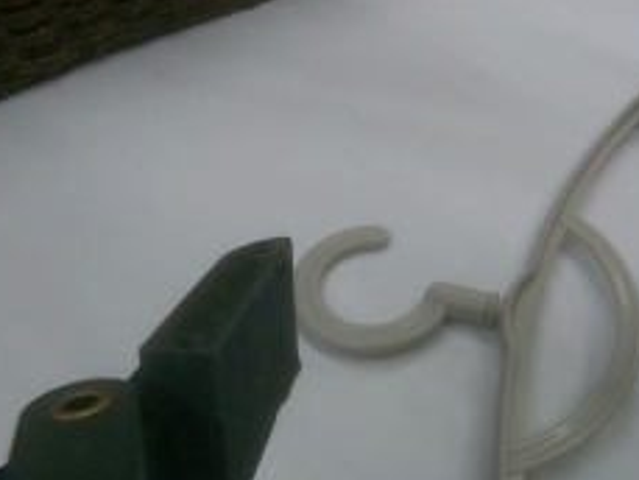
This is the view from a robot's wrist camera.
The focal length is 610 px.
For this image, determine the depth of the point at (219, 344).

0.072 m

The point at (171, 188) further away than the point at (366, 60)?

no

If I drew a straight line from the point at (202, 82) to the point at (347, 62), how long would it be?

0.083 m

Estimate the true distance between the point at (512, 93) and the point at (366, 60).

0.088 m

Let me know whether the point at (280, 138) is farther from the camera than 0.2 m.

yes

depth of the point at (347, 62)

0.358 m

